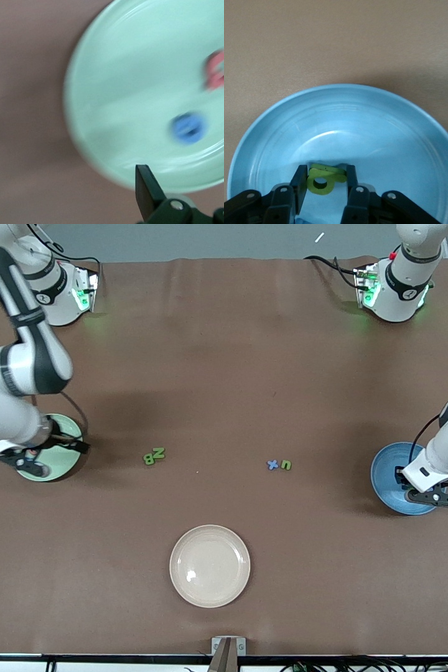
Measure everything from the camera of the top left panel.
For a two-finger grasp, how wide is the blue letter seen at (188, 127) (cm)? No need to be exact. 3 centimetres.
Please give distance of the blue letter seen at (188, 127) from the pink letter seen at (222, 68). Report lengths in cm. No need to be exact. 6 centimetres.
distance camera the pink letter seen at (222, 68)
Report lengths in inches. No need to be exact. 9 inches.
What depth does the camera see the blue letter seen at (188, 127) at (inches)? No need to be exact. 9 inches.
